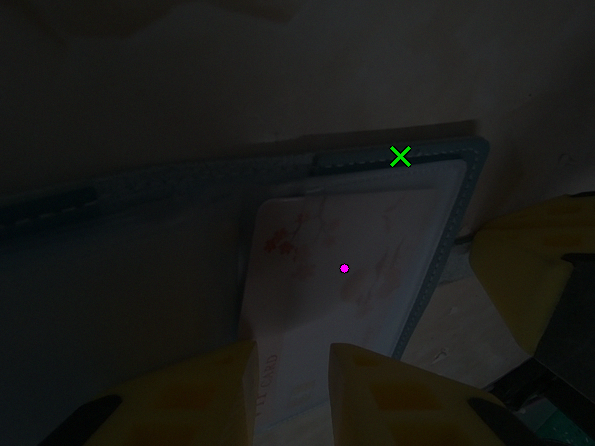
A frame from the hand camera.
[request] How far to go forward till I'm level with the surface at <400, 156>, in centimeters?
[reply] 2
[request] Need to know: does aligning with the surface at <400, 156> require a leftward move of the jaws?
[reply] no
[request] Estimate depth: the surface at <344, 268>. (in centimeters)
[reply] 10
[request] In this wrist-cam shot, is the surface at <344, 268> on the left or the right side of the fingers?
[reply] right
